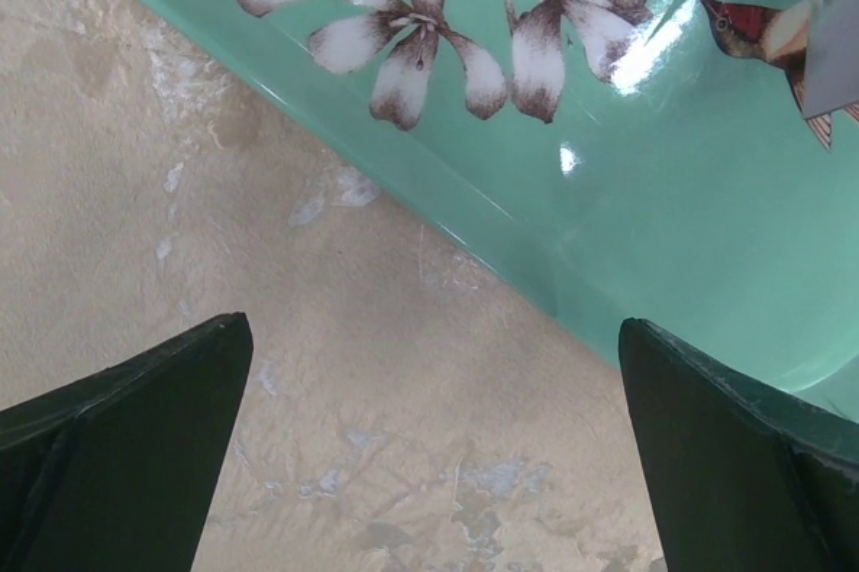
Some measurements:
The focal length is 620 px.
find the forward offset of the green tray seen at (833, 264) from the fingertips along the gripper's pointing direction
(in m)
About 0.042 meters along the axis.
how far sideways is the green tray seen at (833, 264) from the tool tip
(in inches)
Probably 4.9 inches to the right.
